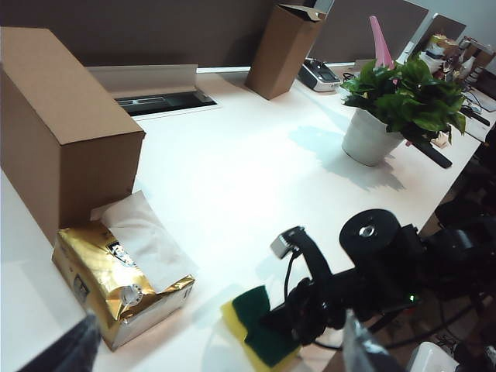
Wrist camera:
in the frame, does the tissue pack sit left or right of the sponge?
(a) left
(b) right
Answer: a
To get to the brown cardboard box at (71, 145), does the sponge need to travel up or down in the frame?
(a) up
(b) down
Answer: a
Compared to the sponge, is the brown cardboard box at (71, 145) more to the left or to the right in this photo?
(a) left
(b) right
Answer: a
Image-space vertical direction of the tissue pack relative to the sponge: up or down?
(a) up
(b) down
Answer: a
